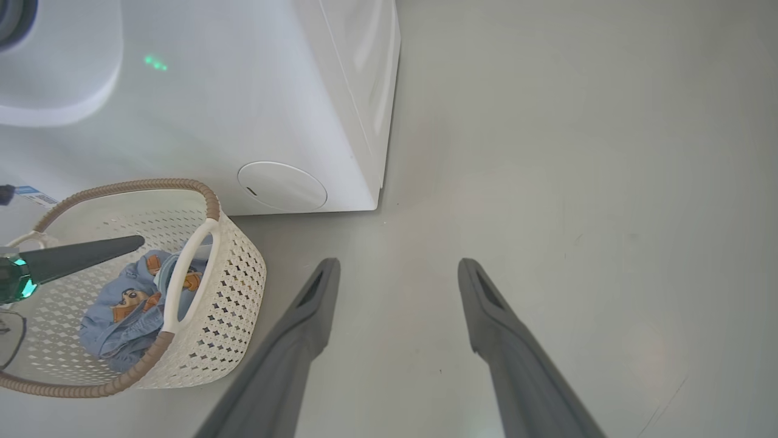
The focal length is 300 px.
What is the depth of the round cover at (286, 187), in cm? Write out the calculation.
True span: about 10.7 cm
Endpoints: (239, 171), (324, 201)
Span in pixels = sqrt((324 - 239)^2 + (201 - 171)^2) = 90 px
Depth = focal length * true span / span in pixels = 300 * 10.7 / 90 = 35.7 cm
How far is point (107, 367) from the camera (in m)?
0.36
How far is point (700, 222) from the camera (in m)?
0.32
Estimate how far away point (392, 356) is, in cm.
32.3
